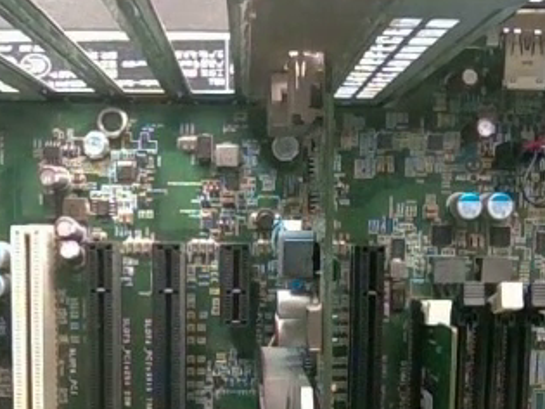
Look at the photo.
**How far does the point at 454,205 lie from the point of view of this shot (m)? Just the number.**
0.210

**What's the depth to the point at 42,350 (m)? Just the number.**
0.201

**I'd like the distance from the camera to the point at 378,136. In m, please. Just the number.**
0.215

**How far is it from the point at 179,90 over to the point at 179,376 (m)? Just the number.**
0.088

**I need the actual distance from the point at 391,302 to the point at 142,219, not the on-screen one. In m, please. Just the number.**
0.082

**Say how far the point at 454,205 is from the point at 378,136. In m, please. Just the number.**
0.032

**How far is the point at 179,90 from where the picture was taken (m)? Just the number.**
0.202

